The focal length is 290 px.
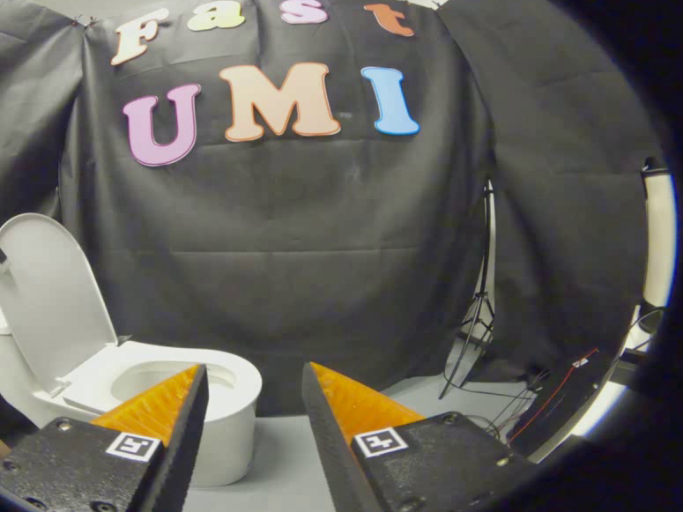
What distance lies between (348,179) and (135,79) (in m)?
0.628

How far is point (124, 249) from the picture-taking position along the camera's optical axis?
0.532 m

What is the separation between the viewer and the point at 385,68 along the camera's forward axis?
0.568 metres

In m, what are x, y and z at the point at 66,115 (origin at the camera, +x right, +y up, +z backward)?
(-0.672, 0.433, -0.397)

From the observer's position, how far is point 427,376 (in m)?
0.904

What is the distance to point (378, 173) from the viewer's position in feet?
1.992

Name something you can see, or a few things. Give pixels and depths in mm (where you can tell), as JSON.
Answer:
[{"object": "white toilet", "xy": [219, 438]}, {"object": "stand", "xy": [478, 304], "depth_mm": 778}]

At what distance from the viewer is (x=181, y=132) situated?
512 millimetres

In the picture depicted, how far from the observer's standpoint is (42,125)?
332mm

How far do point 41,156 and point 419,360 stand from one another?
1199mm

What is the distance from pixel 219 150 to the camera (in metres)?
0.538

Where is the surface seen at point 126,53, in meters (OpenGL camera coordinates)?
(-0.544, 0.677, -0.441)

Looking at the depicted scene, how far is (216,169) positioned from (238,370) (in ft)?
1.505

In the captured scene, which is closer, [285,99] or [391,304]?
[285,99]

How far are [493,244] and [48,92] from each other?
1.318 metres

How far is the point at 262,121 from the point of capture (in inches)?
21.14
